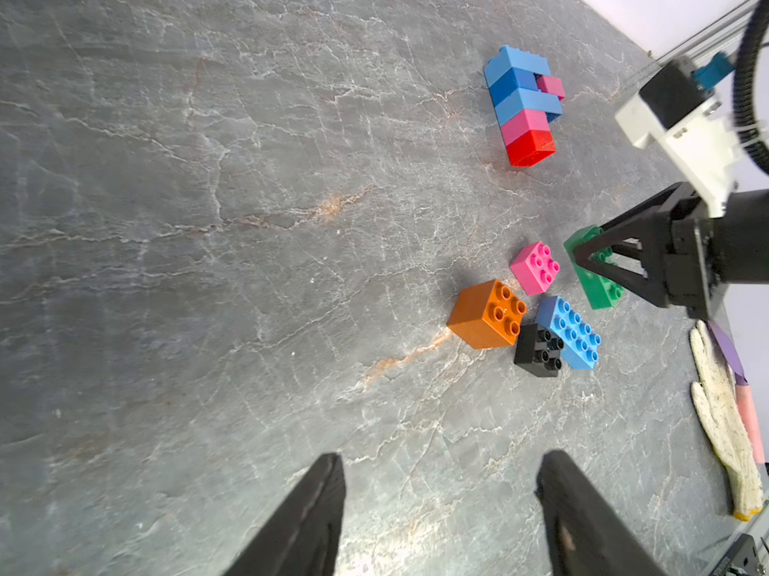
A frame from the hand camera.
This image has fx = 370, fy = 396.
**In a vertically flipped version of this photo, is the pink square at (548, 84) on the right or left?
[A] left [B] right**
[B] right

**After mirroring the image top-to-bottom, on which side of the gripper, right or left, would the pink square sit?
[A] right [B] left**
[A] right

